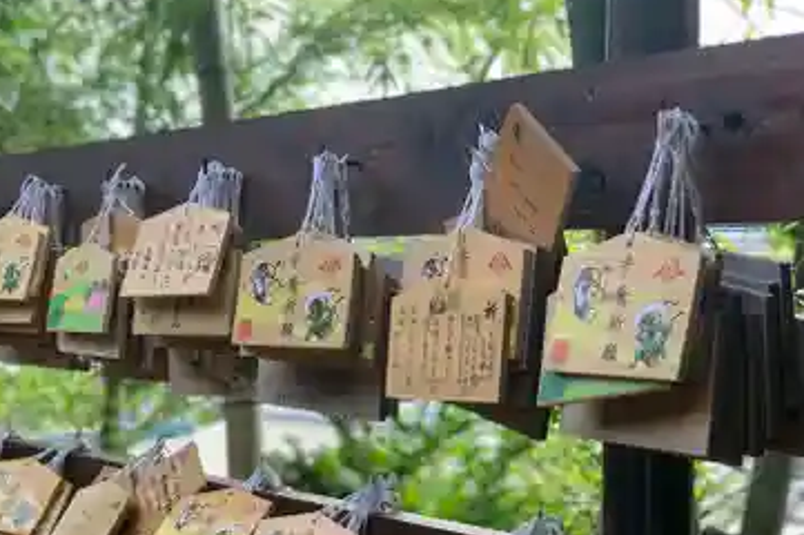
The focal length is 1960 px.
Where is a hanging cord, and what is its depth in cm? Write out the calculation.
Location: (671, 181)
Endpoints: (664, 235), (680, 110)
Size in pixels = √((680 − 664)² + (235 − 110)²) = 126 px
Real size ≈ 8.4 cm
Distance from the camera = focal length × real size ÷ size in pixels = 1960 × 8.4 ÷ 126 = 130.7 cm
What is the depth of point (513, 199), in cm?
139.7
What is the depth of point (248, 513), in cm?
164.6
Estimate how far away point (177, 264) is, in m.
1.615
